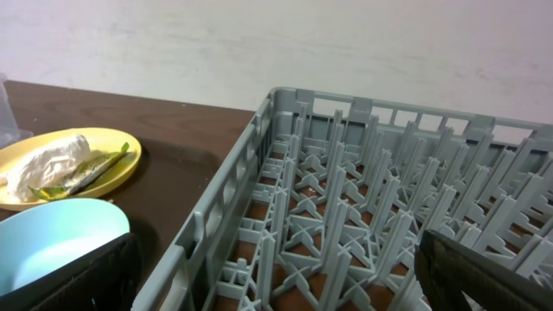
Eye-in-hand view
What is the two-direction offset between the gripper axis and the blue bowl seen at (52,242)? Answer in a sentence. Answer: Move the gripper 20.9 cm to the left and 11.2 cm down.
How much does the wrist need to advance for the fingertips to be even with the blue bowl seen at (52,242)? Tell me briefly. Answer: 13.0 cm or so.
